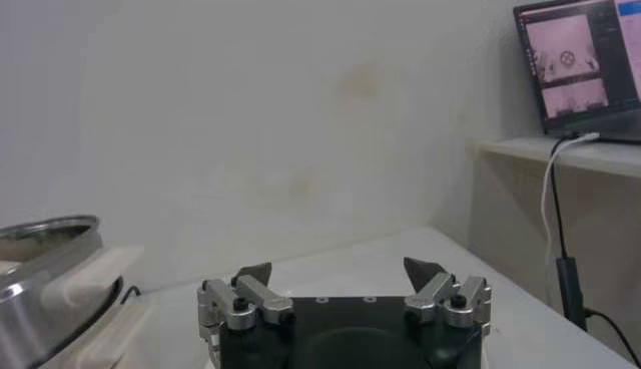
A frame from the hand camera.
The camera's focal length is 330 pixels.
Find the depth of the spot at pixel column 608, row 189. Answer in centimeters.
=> 74.3cm.
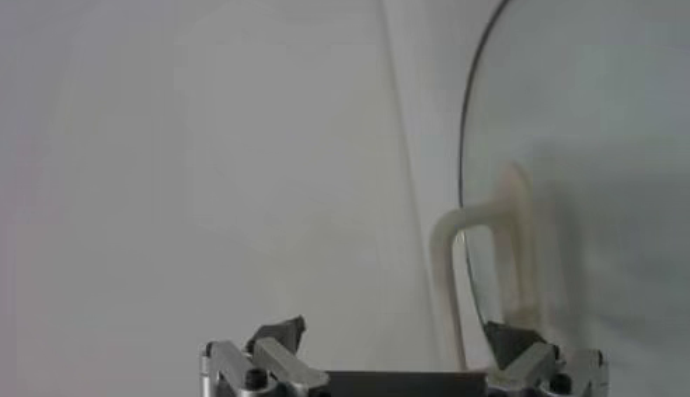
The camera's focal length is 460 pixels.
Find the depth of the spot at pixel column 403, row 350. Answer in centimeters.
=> 52.2cm.
